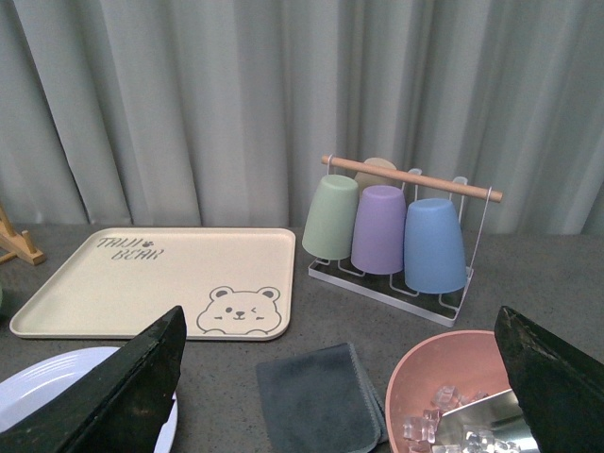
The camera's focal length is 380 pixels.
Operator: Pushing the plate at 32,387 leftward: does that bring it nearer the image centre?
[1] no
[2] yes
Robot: 1
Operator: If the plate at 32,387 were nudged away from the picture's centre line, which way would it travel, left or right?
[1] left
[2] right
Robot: 1
